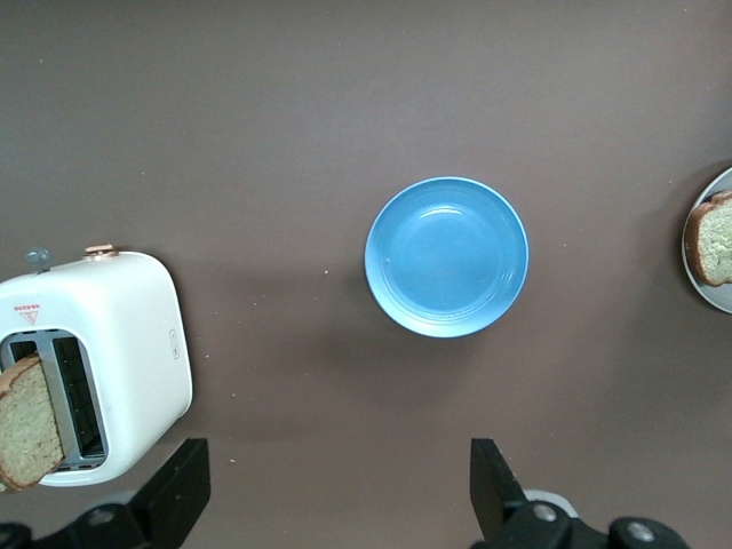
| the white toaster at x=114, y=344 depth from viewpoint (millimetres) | 433 |
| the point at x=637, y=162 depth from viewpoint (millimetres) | 537 |
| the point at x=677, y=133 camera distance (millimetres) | 529 |
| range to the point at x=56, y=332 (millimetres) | 423 |
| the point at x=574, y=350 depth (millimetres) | 585 |
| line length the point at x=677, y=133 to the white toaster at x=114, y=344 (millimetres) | 674 |
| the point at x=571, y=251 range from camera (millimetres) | 559 |
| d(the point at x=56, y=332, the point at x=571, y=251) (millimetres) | 580 |
